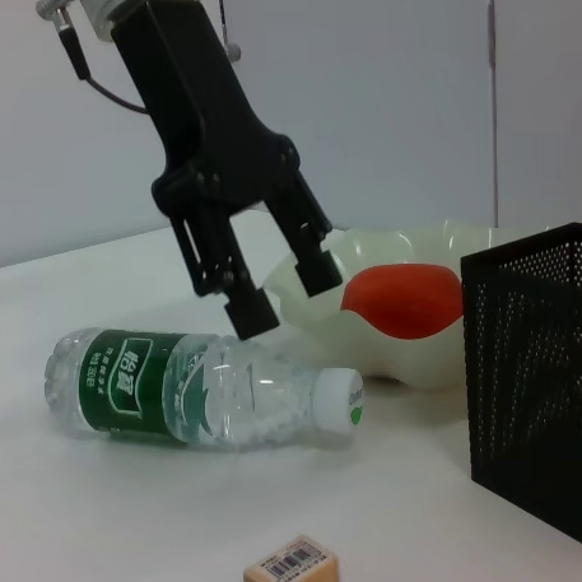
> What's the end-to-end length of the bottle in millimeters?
179 mm
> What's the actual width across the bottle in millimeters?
58 mm
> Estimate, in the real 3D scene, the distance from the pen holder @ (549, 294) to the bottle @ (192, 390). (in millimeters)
184 mm
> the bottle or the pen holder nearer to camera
the pen holder
